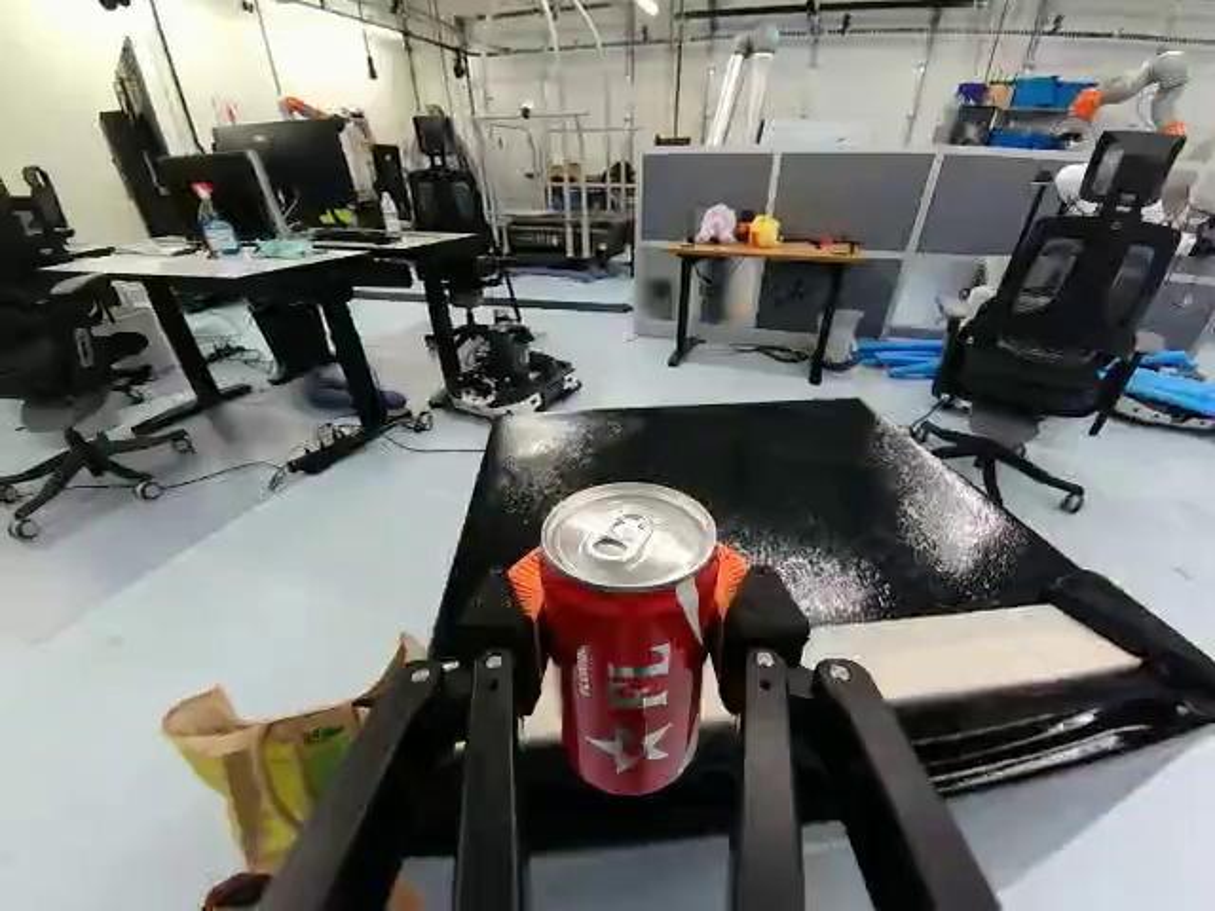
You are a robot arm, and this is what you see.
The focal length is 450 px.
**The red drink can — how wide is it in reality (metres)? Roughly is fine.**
0.05

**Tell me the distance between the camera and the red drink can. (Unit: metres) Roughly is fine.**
0.14

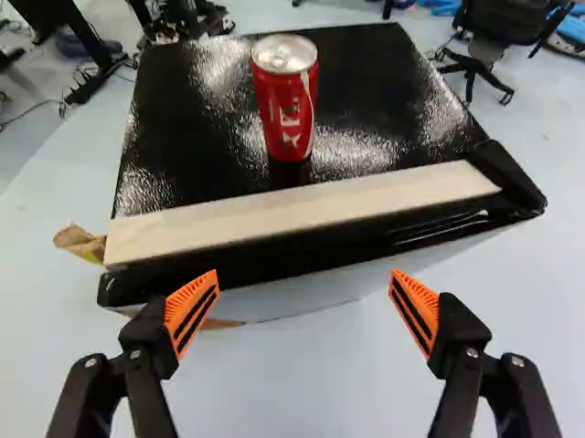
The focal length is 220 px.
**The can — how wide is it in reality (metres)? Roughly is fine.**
0.06

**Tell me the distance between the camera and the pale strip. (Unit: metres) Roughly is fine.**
0.23

